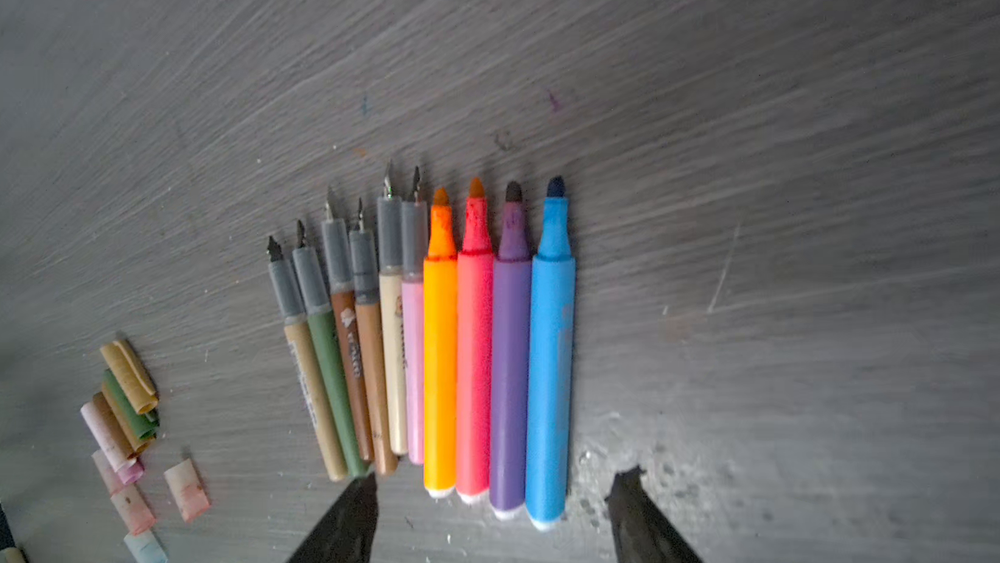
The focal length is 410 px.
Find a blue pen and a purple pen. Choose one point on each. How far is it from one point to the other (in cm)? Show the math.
Blue pen: pixel (551, 306), depth ≈ 14.2 cm
Purple pen: pixel (515, 261), depth ≈ 14.5 cm
Difference in the image plane ≈ 1.9 cm
Depth difference = 14.5 − 14.2 = 0.3 cm
Distance = √(difference in the image plane² + depth difference²) = √(1.9² + 0.3²) = 1.9 cm
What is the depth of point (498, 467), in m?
0.159
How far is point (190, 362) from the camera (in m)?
0.272
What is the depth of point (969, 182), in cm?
10.1
